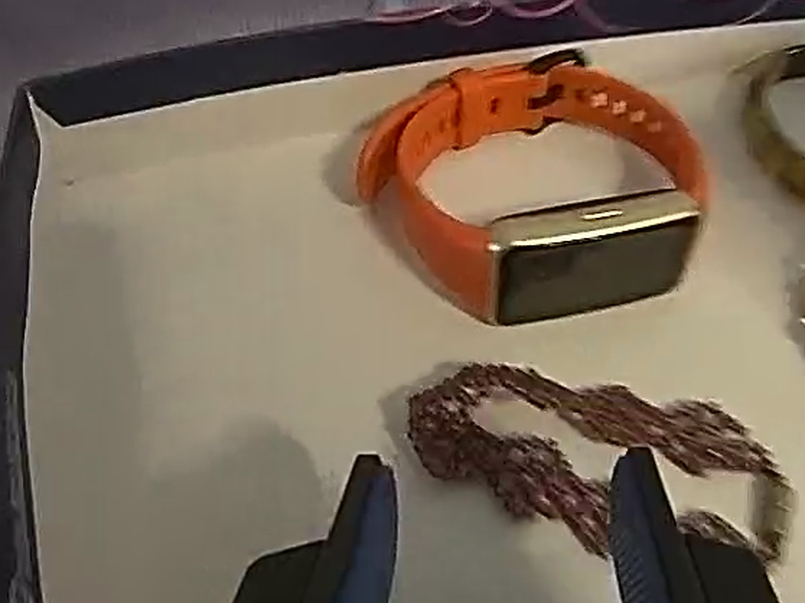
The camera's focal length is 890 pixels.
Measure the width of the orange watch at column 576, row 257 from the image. Around 0.066 m
